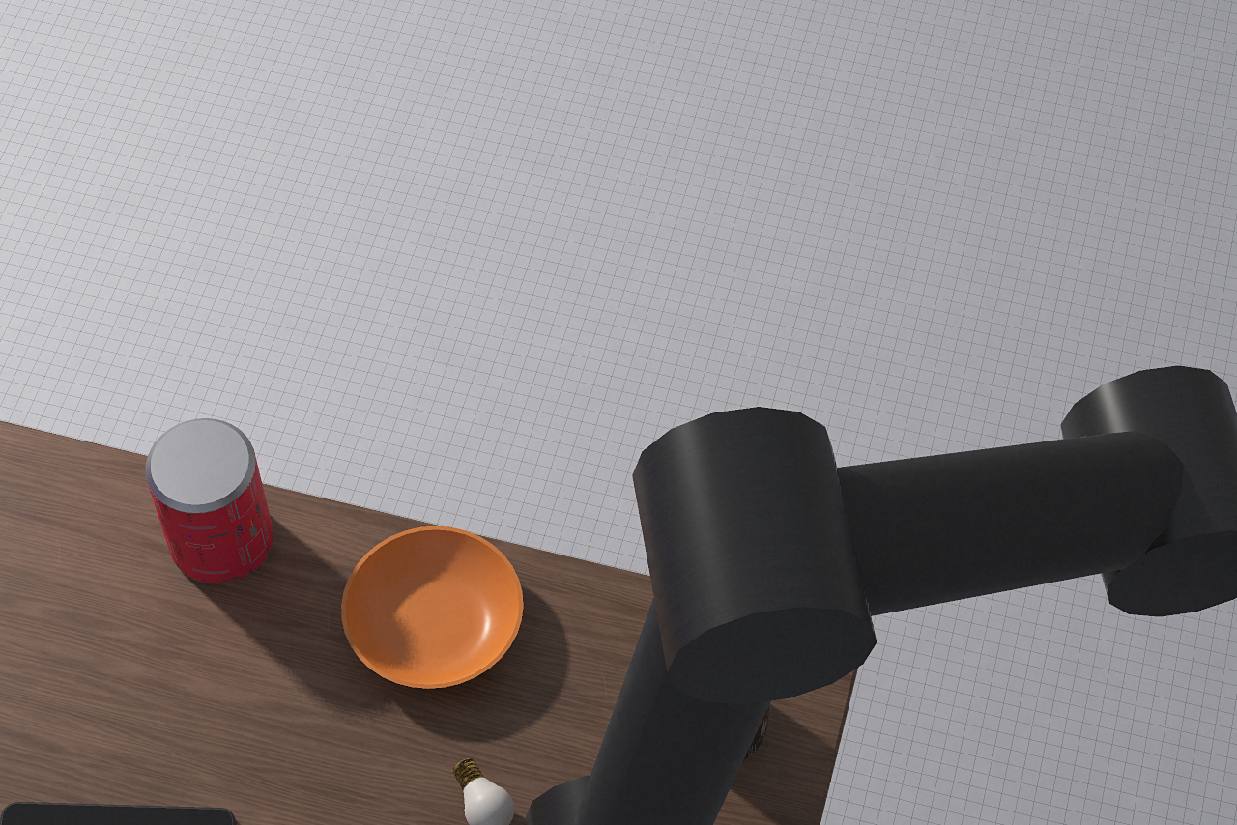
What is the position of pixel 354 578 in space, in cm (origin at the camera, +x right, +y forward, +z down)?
(-18.3, 171.8, 11.4)

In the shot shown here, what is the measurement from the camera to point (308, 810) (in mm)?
1658

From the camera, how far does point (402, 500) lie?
272.6 centimetres

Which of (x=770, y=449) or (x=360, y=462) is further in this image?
(x=360, y=462)

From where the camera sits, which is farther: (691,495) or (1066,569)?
(1066,569)

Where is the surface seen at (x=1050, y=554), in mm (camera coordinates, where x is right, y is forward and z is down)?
(224, 1290, 73)

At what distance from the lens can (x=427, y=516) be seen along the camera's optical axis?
271.6cm

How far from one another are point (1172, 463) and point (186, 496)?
661mm

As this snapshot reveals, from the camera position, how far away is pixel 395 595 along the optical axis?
1.74 meters

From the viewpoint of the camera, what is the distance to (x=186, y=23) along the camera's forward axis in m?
3.08

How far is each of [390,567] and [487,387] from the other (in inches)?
42.26

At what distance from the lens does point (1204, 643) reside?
8.645ft

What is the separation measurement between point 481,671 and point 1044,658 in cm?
109.4

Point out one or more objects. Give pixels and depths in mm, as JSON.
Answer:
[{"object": "can", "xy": [210, 500], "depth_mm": 1655}]

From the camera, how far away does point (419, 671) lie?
1.70m

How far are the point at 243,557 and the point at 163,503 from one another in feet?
0.28

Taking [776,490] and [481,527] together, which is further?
[481,527]

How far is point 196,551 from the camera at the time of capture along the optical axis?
1.70m
